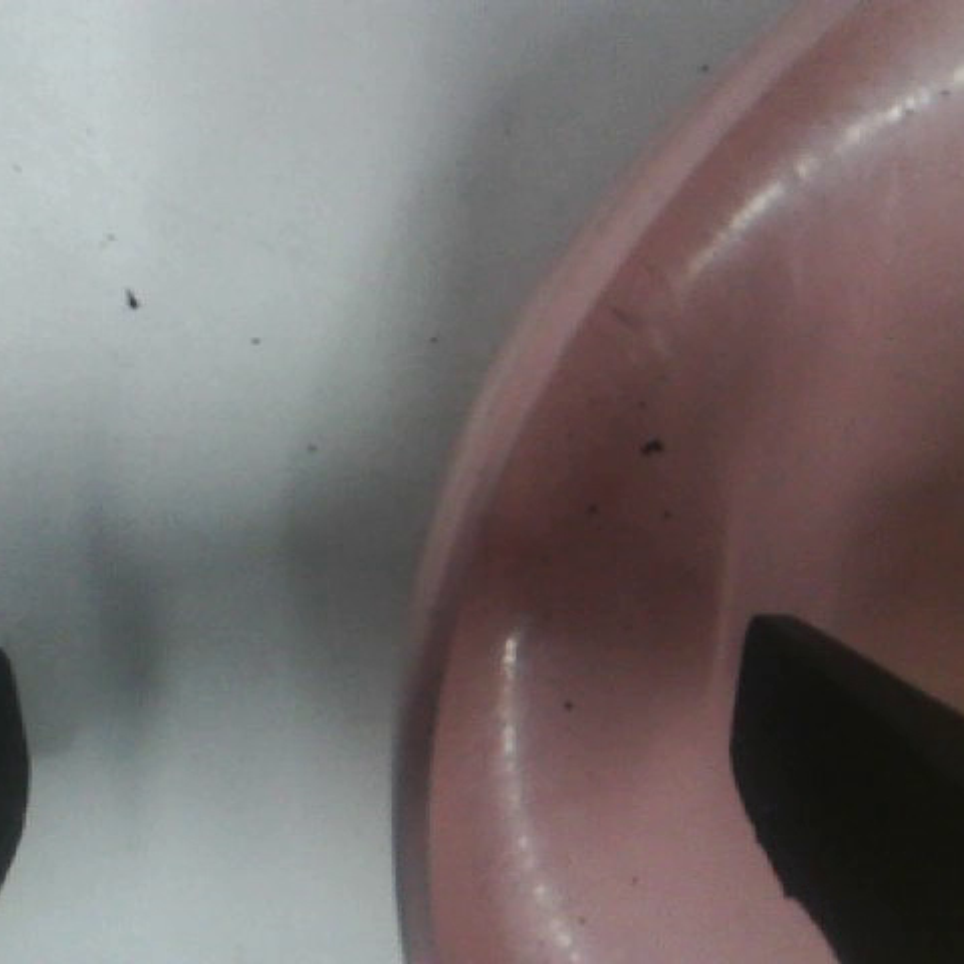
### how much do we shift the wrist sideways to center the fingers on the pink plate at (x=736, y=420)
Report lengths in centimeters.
right: 4.6

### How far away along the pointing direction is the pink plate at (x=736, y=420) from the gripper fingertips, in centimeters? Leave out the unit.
1.3

